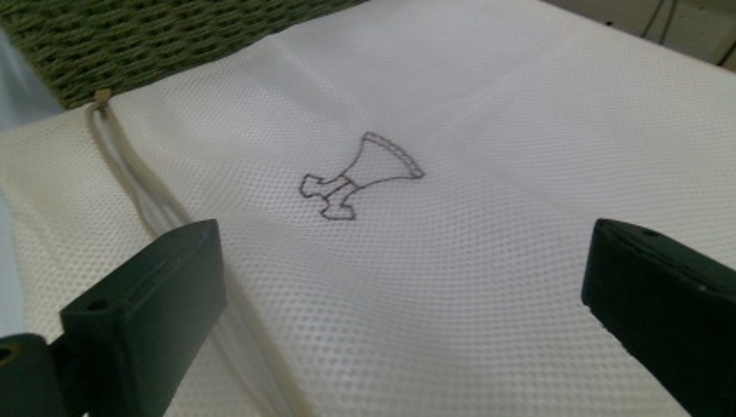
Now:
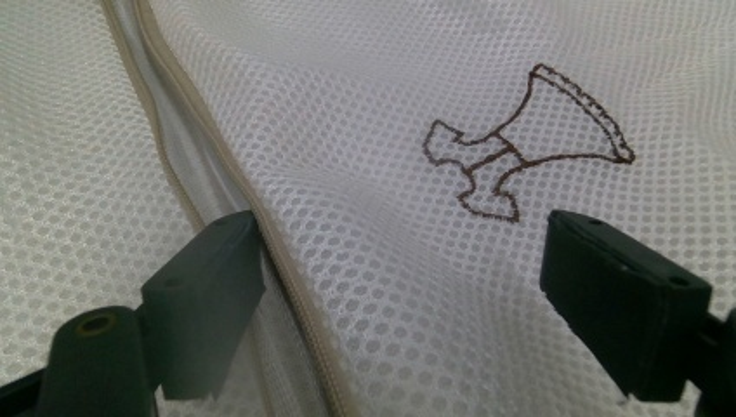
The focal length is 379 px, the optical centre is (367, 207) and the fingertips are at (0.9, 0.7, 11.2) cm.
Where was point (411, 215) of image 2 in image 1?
[292, 226]
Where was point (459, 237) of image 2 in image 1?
[321, 232]
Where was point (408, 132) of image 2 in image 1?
[290, 183]
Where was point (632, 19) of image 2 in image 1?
[419, 99]
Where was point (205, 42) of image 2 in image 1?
[163, 153]
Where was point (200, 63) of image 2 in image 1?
[161, 165]
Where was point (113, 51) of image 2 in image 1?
[106, 170]
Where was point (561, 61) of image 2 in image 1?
[378, 129]
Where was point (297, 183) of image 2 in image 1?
[223, 221]
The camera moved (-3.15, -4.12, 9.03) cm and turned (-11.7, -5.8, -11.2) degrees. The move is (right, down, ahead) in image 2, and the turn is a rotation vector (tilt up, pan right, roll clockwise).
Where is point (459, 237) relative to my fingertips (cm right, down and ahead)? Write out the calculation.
In image 1: (321, 232)
Lens distortion: small
With the camera's turn undone = (321, 232) rotated by (11.7, 5.8, 11.2) degrees = (363, 149)
Shift in x = 363 - 459 = -96 px
Pixels from centre = 363 - 367 = -4 px
Depth = (focal length × move right - pixels from centre × move ahead) / shift = (379 × (-3.15) - (-4) × 9.03) / (-96) = (-1193.85 - (-36.12)) / (-96) = -1157.73 / (-96) = 12.1 cm
Right of the camera = (x - centre x) × depth / focal length = (459 - 367) × 12.1 / 379 = 2.9 cm
Down from the camera = (y - centre y) × depth / focal length = (237 - 207) × 12.1 / 379 = 1.0 cm
From the fingertips = (right, down, depth) - fingertips = (2.9, 1.0, 12.1) - (0.9, 0.7, 11.2) = (2.0, 0.3, 0.9) cm
Between the fingers? maybe
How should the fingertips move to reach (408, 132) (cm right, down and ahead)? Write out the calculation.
In image 1: (290, 183)
Lens distortion: small
With the camera's turn undone = (290, 183) rotated by (11.7, 5.8, 11.2) degrees = (341, 93)
Shift in x = 341 - 408 = -67 px
Pixels from centre = 341 - 367 = -26 px
Depth = (focal length × move right - pixels from centre × move ahead) / shift = (379 × (-3.15) - (-26) × 9.03) / (-67) = (-1193.85 - (-234.78)) / (-67) = -959.07 / (-67) = 14.3 cm
Right of the camera = (x - centre x) × depth / focal length = (408 - 367) × 14.3 / 379 = 1.5 cm
Down from the camera = (y - centre y) × depth / focal length = (132 - 207) × 14.3 / 379 = -2.8 cm
From the fingertips = (right, down, depth) - fingertips = (1.5, -2.8, 14.3) - (0.9, 0.7, 11.2) = (0.6, -3.5, 3.1) cm
Between the fingers? no
